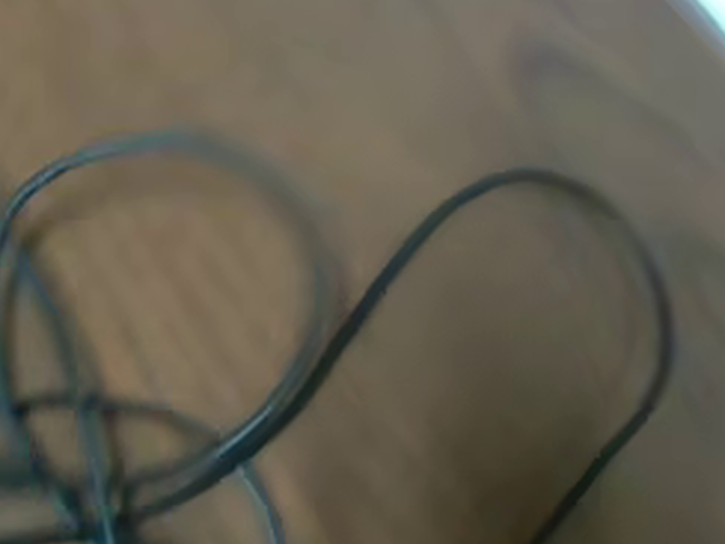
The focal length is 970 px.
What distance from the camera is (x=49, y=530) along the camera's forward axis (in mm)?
303

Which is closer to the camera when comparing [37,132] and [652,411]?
[37,132]

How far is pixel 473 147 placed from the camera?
429 mm

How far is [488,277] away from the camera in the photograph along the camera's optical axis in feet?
1.34

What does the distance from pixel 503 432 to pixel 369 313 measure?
0.229 ft

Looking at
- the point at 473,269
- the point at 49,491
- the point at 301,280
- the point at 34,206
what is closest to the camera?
the point at 49,491

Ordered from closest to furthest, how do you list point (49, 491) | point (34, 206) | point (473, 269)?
point (49, 491)
point (34, 206)
point (473, 269)

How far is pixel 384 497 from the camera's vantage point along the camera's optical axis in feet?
1.18

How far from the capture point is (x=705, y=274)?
45.8 centimetres

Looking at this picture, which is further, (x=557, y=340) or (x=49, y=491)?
(x=557, y=340)

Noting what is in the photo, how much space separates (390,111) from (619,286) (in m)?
0.12

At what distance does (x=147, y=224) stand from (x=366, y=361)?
3.86 inches

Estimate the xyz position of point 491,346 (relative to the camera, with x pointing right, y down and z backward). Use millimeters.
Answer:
(49, 30, -400)

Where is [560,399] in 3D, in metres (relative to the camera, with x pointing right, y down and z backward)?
(0.077, 0.052, -0.405)

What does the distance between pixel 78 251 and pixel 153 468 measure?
0.08m

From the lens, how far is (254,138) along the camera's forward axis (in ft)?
1.27

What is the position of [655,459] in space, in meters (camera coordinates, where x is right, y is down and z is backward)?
(0.116, 0.077, -0.415)

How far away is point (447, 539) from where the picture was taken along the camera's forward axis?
364 mm

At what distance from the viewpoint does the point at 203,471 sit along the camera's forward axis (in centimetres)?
33.3

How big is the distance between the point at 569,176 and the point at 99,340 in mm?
219

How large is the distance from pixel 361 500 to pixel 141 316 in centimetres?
10.5

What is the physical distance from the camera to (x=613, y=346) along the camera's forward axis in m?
0.42

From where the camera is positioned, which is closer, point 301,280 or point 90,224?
point 90,224
